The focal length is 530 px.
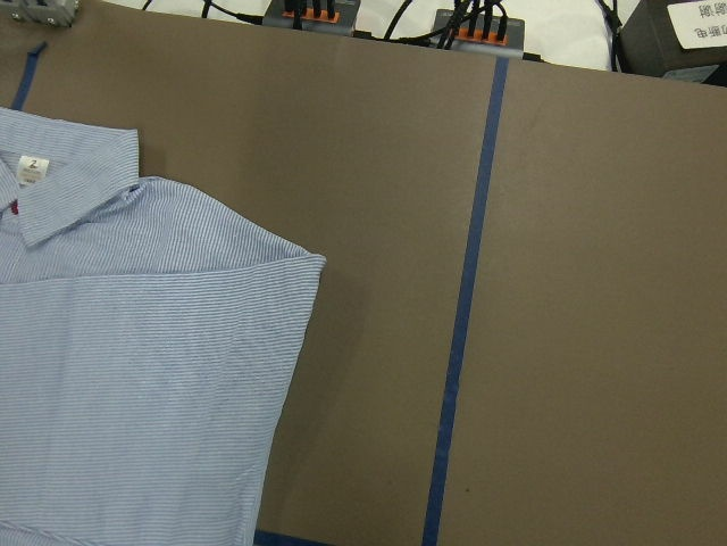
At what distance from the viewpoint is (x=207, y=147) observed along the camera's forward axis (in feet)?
1.422

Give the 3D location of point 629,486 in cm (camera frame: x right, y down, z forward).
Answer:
(18.3, 14.8, 36.2)

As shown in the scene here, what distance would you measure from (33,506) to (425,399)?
28.6cm

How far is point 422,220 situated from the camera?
412mm

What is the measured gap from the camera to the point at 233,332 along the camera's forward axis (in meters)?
0.395

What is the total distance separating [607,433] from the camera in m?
0.370

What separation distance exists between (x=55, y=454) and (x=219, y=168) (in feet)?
0.806

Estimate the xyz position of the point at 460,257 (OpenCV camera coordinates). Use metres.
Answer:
(0.074, -0.010, 0.404)

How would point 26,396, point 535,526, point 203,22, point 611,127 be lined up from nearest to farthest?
1. point 535,526
2. point 26,396
3. point 611,127
4. point 203,22

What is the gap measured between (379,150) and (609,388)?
250 mm

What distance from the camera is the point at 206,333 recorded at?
15.65 inches

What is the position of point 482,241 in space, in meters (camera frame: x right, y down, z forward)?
(0.091, -0.023, 0.406)

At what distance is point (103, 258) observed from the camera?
16.42 inches

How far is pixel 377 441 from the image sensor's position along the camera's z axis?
375 mm

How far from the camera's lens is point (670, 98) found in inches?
16.81

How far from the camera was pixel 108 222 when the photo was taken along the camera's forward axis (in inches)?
16.60

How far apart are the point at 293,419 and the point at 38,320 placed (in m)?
0.212

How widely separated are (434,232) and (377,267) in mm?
52

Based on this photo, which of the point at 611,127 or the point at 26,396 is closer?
the point at 26,396

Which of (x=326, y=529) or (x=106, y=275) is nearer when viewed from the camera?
(x=326, y=529)

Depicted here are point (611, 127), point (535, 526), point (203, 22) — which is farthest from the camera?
point (203, 22)

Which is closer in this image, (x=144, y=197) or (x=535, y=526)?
(x=535, y=526)

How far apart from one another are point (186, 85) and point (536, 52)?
35.6cm
